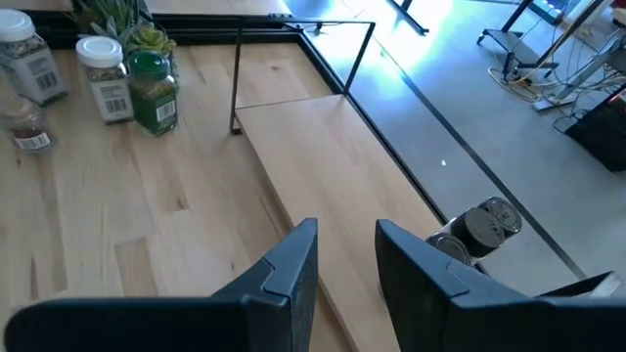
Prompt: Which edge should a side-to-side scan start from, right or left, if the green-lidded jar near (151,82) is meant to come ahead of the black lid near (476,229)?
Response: left

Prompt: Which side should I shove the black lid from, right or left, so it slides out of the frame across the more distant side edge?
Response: right

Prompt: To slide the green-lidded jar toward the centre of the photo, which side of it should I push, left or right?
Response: left

